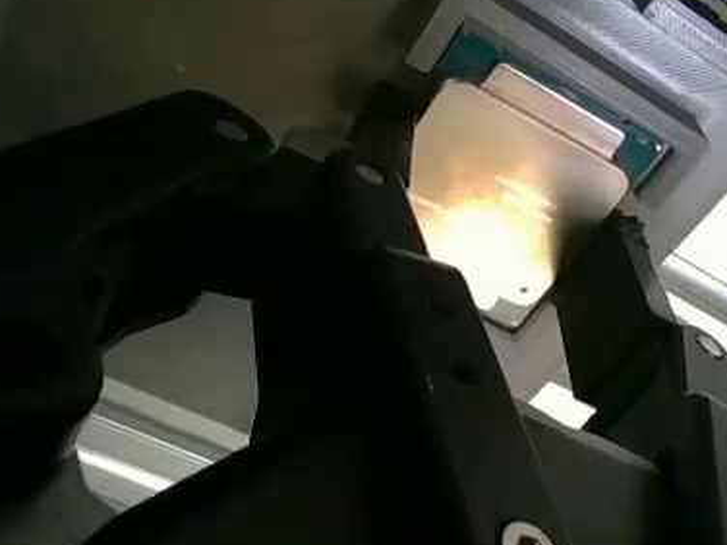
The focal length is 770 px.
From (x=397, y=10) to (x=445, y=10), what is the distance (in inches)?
0.53

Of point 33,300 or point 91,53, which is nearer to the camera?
point 33,300

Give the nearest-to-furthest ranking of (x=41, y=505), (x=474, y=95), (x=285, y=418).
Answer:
(x=41, y=505), (x=285, y=418), (x=474, y=95)

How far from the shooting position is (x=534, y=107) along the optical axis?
135mm

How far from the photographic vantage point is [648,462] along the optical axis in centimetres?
9.3

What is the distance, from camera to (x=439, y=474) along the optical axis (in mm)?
66

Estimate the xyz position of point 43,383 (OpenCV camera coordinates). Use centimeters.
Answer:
(-2.6, 0.9, 6.9)

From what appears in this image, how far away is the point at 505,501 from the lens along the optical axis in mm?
67

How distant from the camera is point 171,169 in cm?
9.7

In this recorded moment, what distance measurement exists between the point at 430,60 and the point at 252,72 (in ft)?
0.122

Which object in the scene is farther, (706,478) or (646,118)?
(646,118)

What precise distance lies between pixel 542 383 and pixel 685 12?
4.07 inches

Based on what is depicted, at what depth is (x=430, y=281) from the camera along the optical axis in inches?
3.58

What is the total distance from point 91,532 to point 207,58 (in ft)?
0.338

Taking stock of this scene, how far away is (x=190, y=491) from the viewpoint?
6.8 cm

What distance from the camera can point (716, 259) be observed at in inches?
6.79

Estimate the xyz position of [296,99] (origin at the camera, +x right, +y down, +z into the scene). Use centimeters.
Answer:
(-1.3, -3.4, 15.2)

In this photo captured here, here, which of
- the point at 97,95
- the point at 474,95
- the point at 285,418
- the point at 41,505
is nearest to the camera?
the point at 41,505

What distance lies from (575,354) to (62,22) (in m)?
0.114

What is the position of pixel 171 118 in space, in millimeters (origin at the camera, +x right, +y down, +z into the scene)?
(-26, -21, 106)

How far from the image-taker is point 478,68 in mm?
132

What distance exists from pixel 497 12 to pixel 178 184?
0.065m
